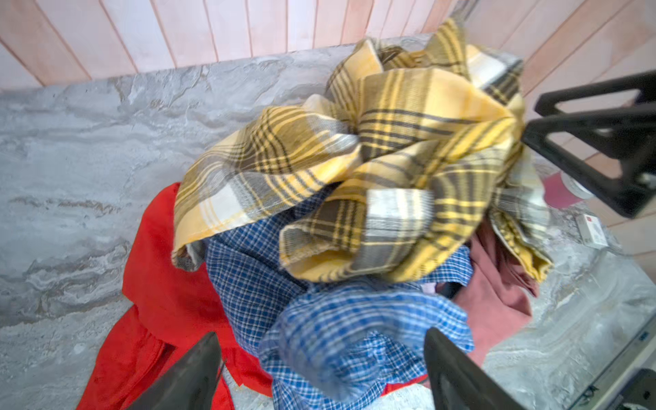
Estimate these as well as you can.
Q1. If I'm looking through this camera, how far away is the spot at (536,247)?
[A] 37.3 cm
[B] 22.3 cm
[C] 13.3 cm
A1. B

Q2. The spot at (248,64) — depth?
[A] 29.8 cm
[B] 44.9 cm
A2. B

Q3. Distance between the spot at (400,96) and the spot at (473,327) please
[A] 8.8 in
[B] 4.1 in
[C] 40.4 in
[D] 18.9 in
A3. A

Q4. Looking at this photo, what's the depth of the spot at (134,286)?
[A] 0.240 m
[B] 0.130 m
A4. A

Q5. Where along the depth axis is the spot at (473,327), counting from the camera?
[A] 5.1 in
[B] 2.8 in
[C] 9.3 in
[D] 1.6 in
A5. C

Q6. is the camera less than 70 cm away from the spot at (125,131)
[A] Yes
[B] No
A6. A

